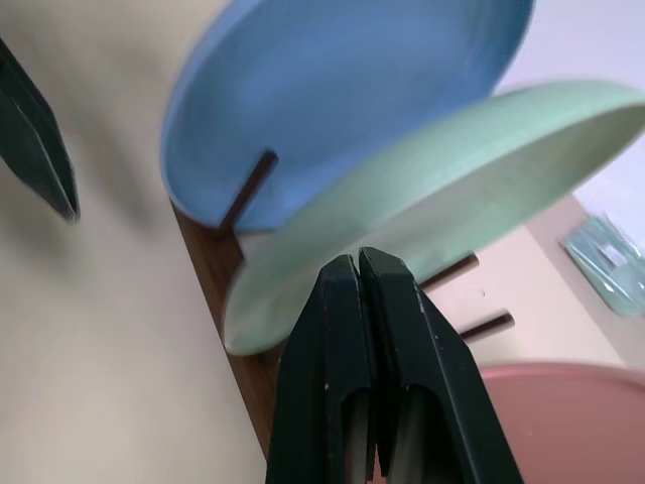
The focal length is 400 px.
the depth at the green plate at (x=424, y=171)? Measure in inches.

Approx. 3.6 in.

